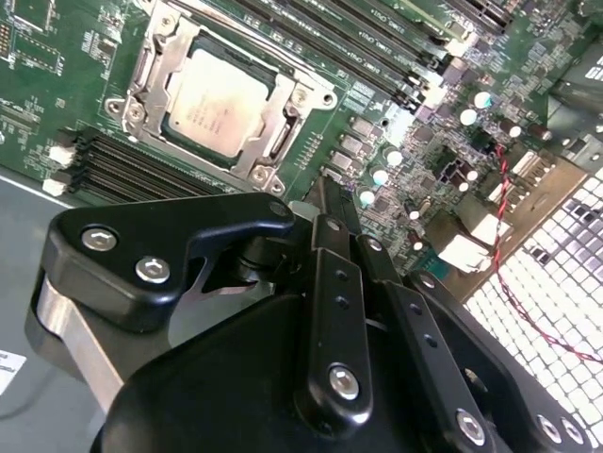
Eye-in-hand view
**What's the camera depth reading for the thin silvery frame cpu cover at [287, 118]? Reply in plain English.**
The depth is 188 mm.

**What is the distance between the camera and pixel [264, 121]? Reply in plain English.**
I'd say 186 mm.

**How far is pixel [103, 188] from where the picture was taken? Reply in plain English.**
Approximately 211 mm.

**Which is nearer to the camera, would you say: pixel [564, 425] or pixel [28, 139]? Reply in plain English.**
Pixel [564, 425], by the look of it.

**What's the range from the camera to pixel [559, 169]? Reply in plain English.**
Looks like 183 mm.

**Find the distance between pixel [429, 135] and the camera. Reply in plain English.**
Around 195 mm.

